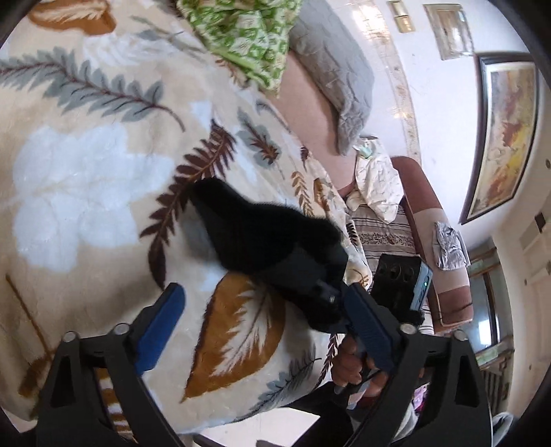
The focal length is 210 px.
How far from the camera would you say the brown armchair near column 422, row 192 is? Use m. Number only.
0.900

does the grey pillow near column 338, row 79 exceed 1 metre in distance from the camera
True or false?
false

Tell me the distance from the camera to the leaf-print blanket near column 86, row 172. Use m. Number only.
0.090

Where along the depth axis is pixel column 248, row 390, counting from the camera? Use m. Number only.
0.158

